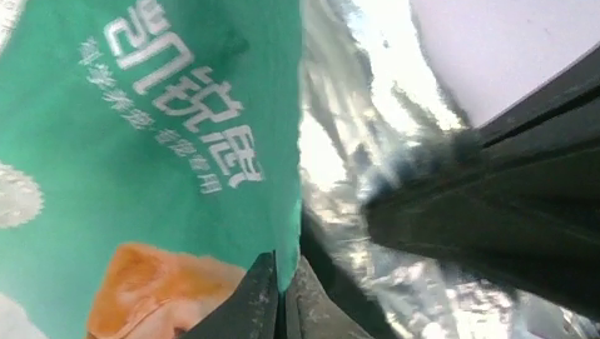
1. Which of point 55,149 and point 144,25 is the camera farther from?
Depth comparison of point 55,149 and point 144,25: the farther is point 55,149.
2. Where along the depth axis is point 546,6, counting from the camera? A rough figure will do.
Measured from the camera, point 546,6 is 551 millimetres away.
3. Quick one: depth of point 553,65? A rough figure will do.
In camera coordinates, point 553,65 has a depth of 589 millimetres.
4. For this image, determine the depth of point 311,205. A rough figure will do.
Relative to the camera, point 311,205 sits at a depth of 142 millimetres.
